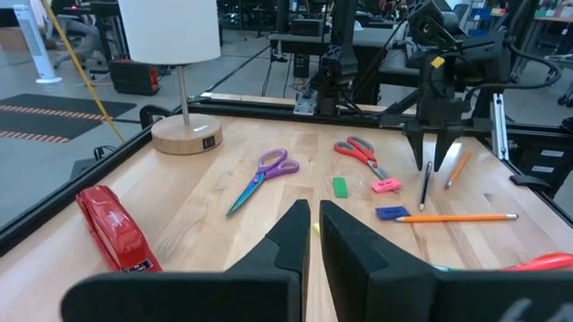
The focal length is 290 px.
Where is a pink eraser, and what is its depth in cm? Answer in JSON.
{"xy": [389, 184], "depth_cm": 47.7}
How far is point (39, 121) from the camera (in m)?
2.770
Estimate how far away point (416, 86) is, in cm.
102.5
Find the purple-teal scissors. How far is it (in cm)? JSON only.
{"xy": [277, 165], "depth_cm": 52.6}
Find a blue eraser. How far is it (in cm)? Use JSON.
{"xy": [389, 213], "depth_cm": 41.5}
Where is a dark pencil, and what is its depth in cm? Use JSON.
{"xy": [428, 165], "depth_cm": 53.4}
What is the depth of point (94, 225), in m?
0.329
